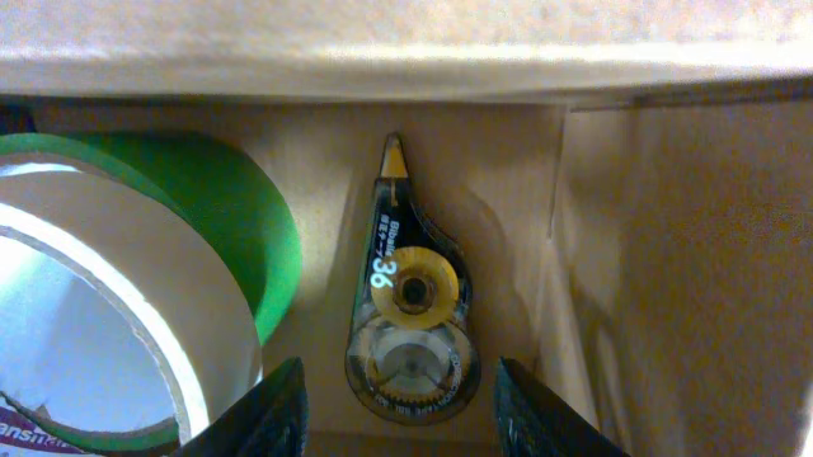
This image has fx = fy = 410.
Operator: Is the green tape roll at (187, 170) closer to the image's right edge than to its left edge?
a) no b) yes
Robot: a
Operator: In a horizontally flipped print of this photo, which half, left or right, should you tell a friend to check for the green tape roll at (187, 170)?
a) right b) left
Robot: a
